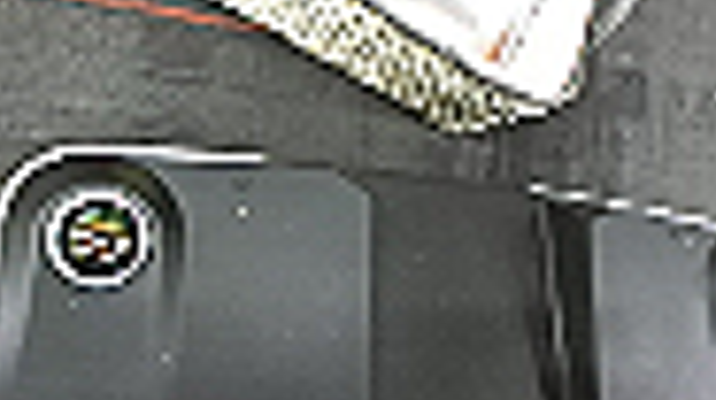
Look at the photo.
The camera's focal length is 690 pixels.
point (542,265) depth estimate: 55.8 centimeters.
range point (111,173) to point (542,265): 34.1 centimeters.
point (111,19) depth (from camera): 66.0 centimeters.
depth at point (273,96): 72.4 centimeters.
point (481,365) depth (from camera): 51.1 centimeters.
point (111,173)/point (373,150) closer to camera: Point (111,173).
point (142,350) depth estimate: 38.3 centimeters.
